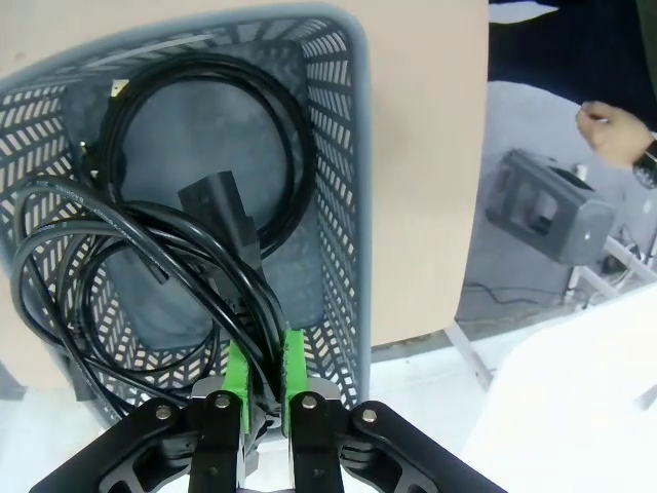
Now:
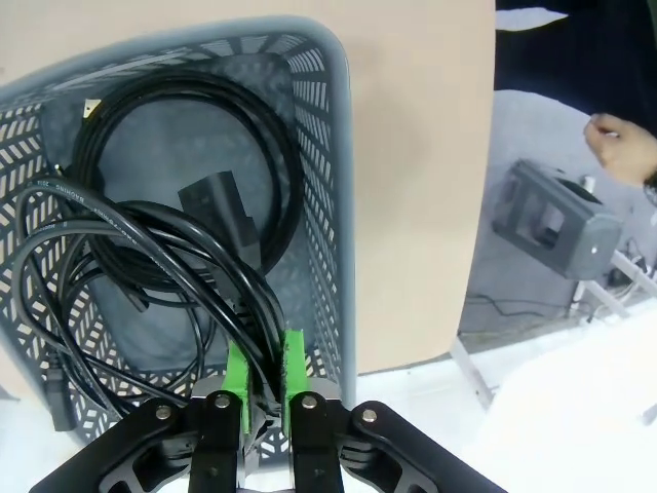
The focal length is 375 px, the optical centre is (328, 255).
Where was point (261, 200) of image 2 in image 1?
[276, 176]
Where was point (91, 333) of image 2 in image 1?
[109, 310]
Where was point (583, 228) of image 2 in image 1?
[576, 214]
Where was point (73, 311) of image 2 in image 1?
[93, 288]
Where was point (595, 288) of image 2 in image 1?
[590, 275]
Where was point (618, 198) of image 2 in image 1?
[610, 186]
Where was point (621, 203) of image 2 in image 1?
[613, 191]
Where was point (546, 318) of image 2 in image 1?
[542, 306]
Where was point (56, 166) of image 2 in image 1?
[82, 144]
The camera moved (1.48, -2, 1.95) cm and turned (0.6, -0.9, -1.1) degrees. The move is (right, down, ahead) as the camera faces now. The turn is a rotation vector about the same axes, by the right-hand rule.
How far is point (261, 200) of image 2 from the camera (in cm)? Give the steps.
In image 1: (276, 176)
Lens distortion: small
With the camera's turn undone = (276, 176) rotated by (-0.6, 0.9, 1.1) degrees = (284, 179)
Disparity in x = 284 - 261 = 23 px
Pixels from centre = 284 - 328 = -44 px
Depth = (focal length * move right - pixels from centre * move ahead) / disparity = (375 * 1.48 - (-44) * 1.95) / 23 = (555 - (-85.8)) / 23 = 640.8 / 23 = 27.9 cm
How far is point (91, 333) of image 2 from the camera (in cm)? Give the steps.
In image 1: (109, 310)
Lens distortion: too large to triangulate
Depth: about 28.1 cm
